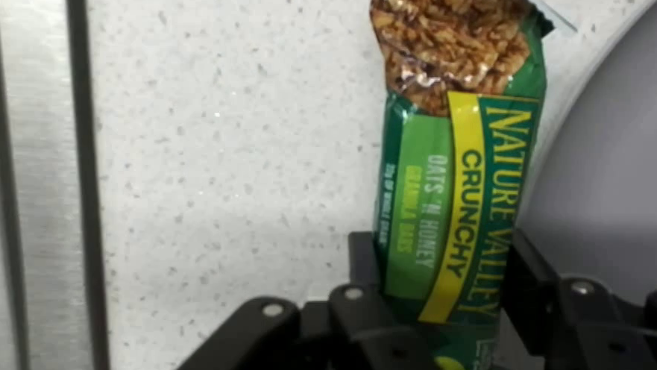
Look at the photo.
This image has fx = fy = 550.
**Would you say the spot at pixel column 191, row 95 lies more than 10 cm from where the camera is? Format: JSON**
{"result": true}

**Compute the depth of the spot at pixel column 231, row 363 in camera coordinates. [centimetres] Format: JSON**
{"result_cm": 10.0}

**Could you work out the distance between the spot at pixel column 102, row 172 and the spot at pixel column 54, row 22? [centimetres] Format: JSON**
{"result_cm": 5.3}

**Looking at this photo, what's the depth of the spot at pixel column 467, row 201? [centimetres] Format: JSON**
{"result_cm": 15.5}

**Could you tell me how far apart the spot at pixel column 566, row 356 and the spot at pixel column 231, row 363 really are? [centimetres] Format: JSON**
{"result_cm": 6.6}

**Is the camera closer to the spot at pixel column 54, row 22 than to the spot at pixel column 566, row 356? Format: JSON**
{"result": false}

